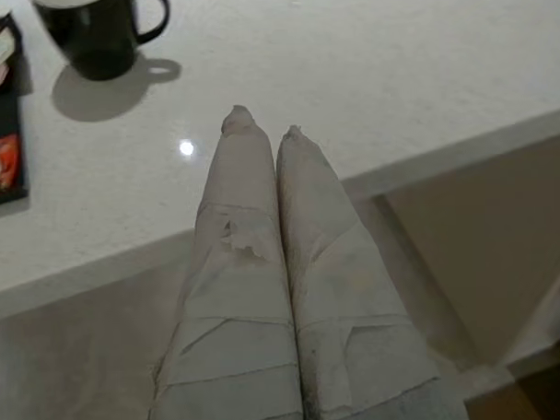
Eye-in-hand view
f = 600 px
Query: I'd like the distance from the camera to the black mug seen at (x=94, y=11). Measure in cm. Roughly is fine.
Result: Close to 47 cm.
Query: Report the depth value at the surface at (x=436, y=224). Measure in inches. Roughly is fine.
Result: Close to 45 in.
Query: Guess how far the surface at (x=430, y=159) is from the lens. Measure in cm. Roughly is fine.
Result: It's 50 cm away.
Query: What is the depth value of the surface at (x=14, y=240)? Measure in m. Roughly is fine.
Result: About 0.44 m.
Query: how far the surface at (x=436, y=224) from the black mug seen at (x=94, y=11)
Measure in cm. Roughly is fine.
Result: roughly 83 cm
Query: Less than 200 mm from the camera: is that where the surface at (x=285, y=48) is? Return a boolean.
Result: False
